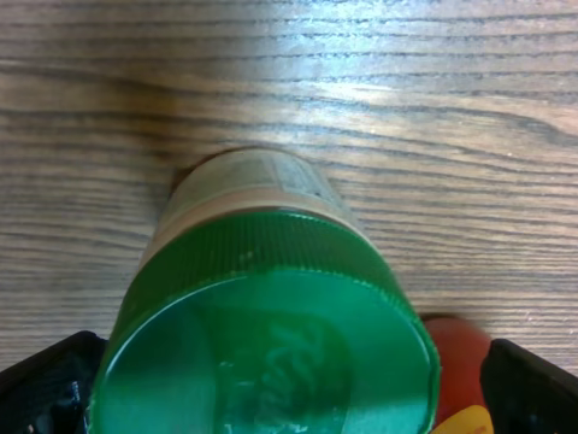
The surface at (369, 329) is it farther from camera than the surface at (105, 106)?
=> No.
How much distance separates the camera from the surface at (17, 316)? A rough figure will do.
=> 15 cm.
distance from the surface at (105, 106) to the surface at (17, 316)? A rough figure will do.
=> 9 cm.
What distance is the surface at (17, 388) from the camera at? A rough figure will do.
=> 7 cm.
